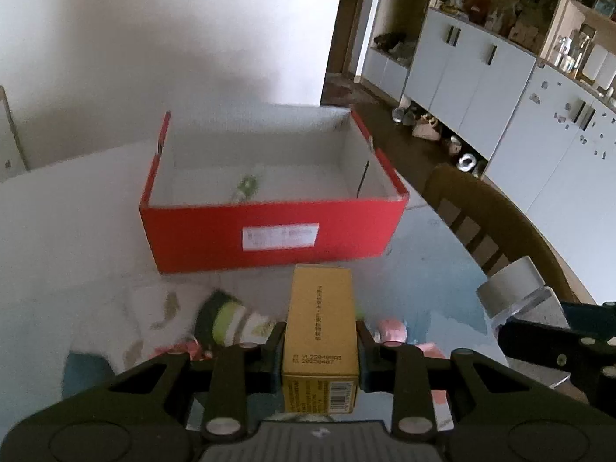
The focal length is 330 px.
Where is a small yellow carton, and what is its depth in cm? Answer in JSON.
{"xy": [321, 332], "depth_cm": 11.7}
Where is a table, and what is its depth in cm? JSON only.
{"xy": [39, 244], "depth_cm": 32.4}
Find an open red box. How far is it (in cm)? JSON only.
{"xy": [275, 240], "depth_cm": 33.3}
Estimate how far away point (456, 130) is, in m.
2.000
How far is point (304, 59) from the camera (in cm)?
111.8
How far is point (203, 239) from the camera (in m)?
0.307
